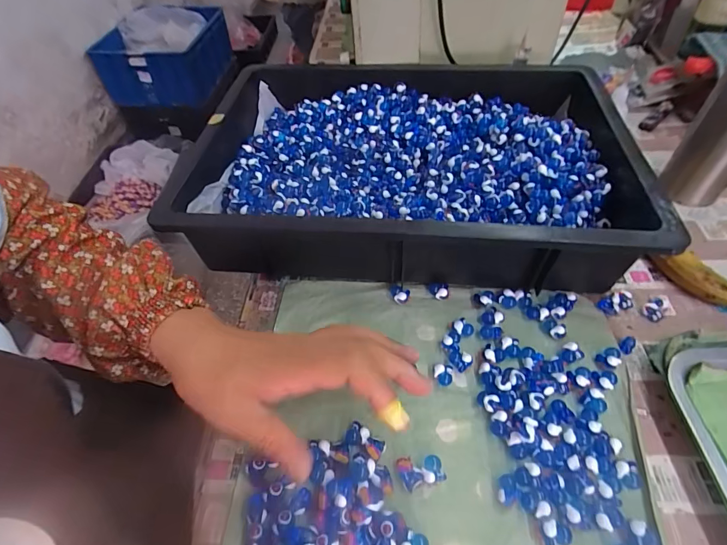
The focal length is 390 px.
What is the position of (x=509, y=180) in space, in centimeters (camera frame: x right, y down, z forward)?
(15.5, -9.8, 41.4)

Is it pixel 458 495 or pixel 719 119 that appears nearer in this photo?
pixel 458 495

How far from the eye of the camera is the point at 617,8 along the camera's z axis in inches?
27.96

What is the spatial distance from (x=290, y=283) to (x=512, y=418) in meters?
0.243

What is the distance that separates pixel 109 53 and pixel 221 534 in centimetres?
197.3

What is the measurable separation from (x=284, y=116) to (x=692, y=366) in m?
0.520

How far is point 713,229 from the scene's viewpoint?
41.4 cm

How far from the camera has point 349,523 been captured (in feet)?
0.844

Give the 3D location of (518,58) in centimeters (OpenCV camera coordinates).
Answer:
(20.6, -28.6, 52.1)

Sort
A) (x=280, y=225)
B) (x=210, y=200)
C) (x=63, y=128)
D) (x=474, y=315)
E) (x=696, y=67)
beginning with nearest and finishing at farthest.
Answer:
(x=280, y=225)
(x=474, y=315)
(x=210, y=200)
(x=696, y=67)
(x=63, y=128)

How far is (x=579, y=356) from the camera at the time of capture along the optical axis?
0.331 meters

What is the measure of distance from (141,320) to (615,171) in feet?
1.414

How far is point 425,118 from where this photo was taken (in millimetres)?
477

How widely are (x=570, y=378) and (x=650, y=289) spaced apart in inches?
5.60

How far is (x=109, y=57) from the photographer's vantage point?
5.349 feet

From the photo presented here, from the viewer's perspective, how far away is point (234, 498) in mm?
285

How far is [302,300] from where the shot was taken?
0.396 m

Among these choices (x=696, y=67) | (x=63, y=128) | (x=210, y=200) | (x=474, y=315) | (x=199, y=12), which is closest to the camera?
(x=474, y=315)

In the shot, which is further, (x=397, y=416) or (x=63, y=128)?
(x=63, y=128)

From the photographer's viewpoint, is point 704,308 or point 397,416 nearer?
point 397,416

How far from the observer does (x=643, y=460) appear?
28.5 centimetres

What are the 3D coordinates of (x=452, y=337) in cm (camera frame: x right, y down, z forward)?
(7.9, 5.8, 34.6)

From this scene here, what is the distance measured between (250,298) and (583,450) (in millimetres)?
319
